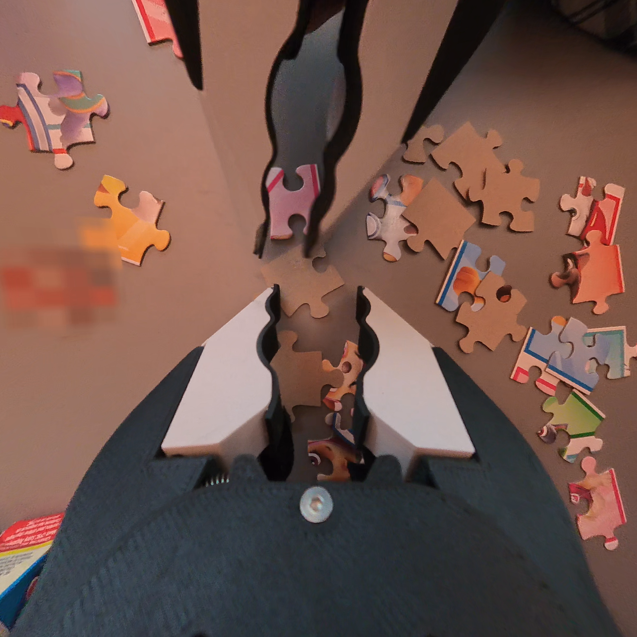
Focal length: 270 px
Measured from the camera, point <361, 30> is 73 mm away.
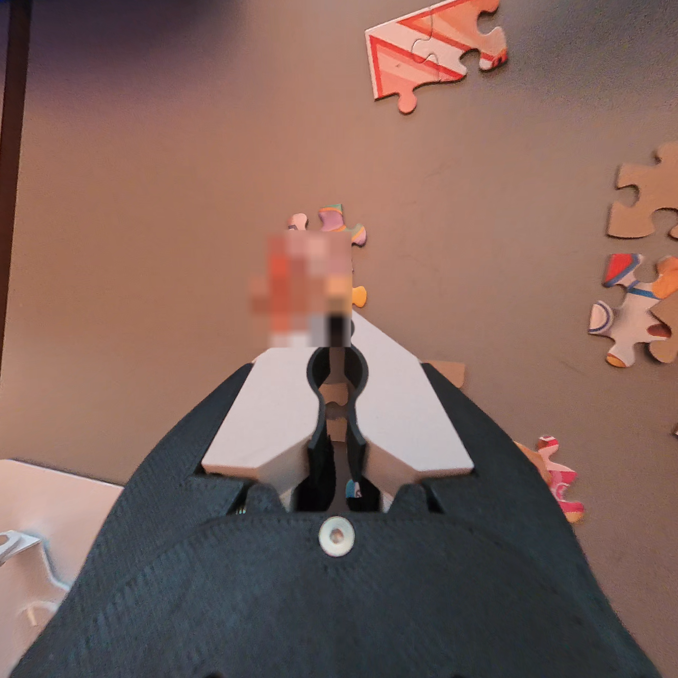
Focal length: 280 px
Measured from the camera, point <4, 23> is 201 mm away.
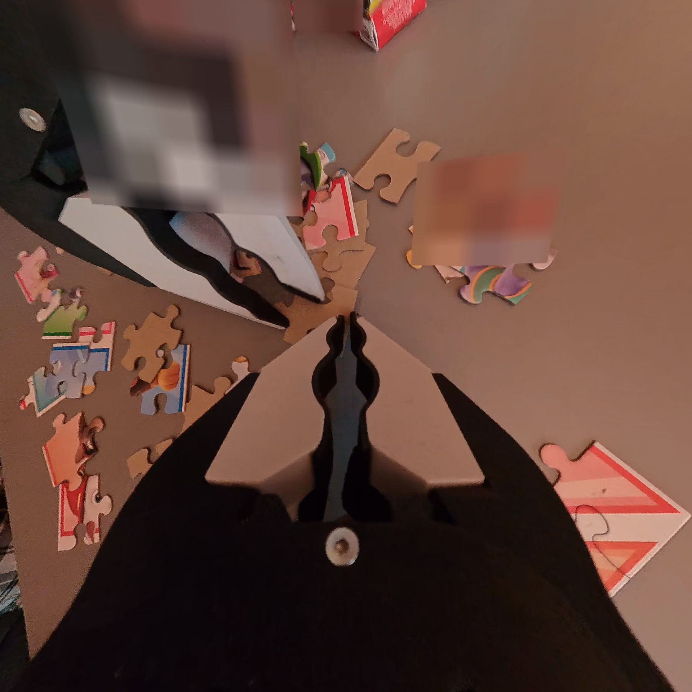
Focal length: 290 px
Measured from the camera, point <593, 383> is 127 mm away.
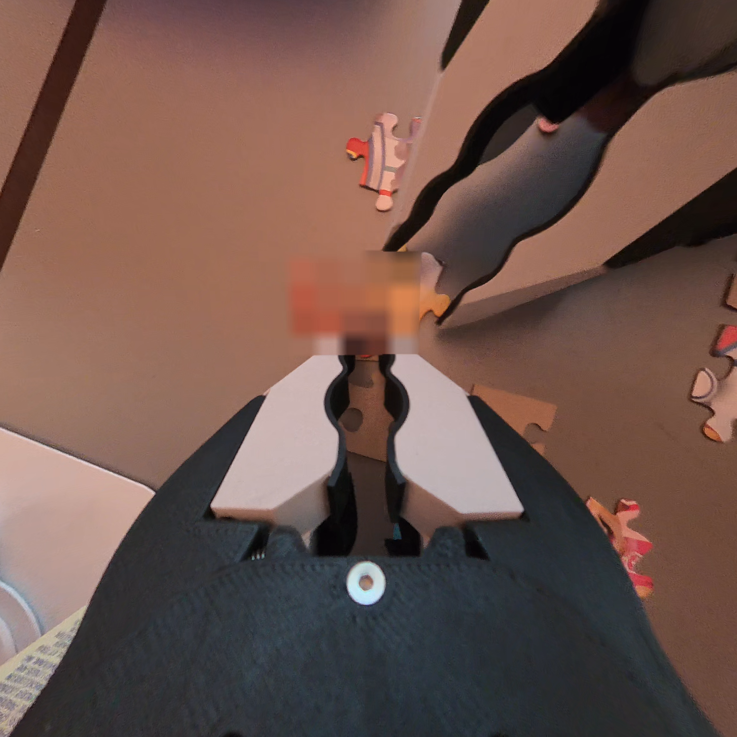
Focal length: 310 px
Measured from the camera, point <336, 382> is 101 mm away.
